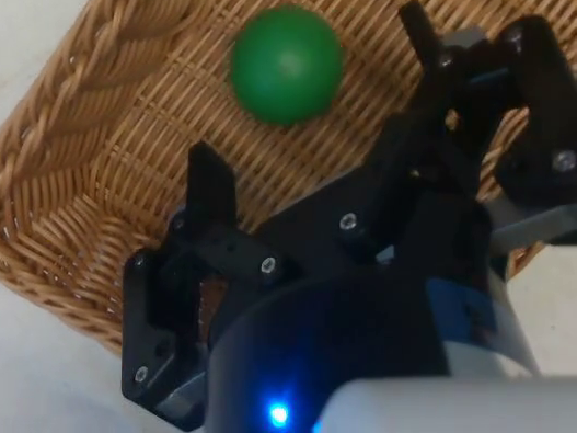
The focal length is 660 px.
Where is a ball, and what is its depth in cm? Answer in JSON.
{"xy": [286, 63], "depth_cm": 25.1}
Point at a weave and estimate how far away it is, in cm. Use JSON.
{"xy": [84, 114], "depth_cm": 27.2}
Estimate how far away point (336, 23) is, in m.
0.28
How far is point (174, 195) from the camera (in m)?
0.32
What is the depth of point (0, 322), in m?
0.36
